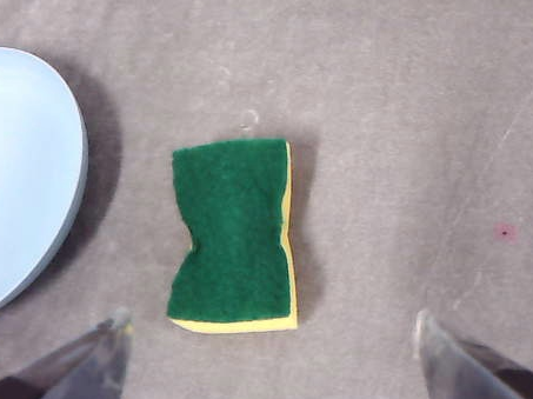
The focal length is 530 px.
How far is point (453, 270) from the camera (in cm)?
27.2
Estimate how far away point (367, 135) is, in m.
0.305
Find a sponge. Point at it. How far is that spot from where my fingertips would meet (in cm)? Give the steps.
Where the fingertips would meet: pixel (276, 326), depth: about 13.4 cm
Sponge: pixel (234, 285), depth: about 26.4 cm
Ahead = object depth - fingertip depth = 26.4 - 13.4 = 13.0 cm
Right of the fingertips: about -2.1 cm
Down from the fingertips: about 0.4 cm
Distance = sqrt(ahead^2 + right^2 + down^2) = sqrt(13.0^2 + (-2.1)^2 + 0.4^2) = 13.2 cm
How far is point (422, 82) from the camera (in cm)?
30.5
